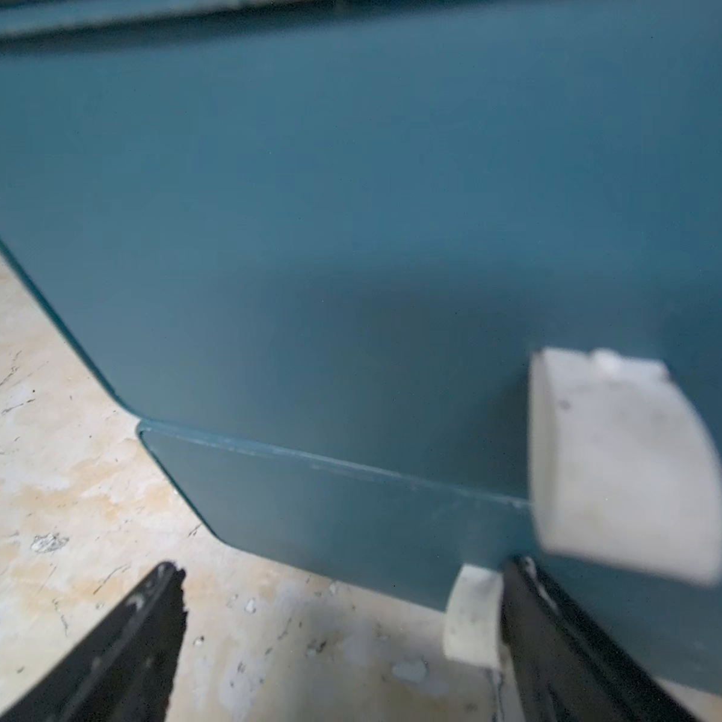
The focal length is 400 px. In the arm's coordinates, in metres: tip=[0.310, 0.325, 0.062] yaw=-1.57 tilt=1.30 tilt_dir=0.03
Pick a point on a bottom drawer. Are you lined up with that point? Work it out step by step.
Bottom drawer: at (362, 513)
Going straight down, the gripper lands at: (349, 647)
Offset right in the image: about 0.008 m
Offset up in the image: about 0.013 m
Image right, in the arm's axes = (cos(yaw), sin(yaw)) = (cos(-1.57), sin(-1.57)) = (0.001, -1.000)
Image up, in the arm's axes = (-sin(yaw), cos(yaw)) = (1.000, 0.001)
Move = offset right * image right + offset up * image up = 0.008 * (0.001, -1.000) + 0.013 * (1.000, 0.001) = (0.013, -0.008) m
Target = tip + move = (0.310, 0.325) + (0.013, -0.008) = (0.323, 0.317) m
Length of the move = sqrt(0.013^2 + (-0.008)^2) = 0.015 m
Lined up (within 0.02 m)? 0.015 < 0.02, so yes
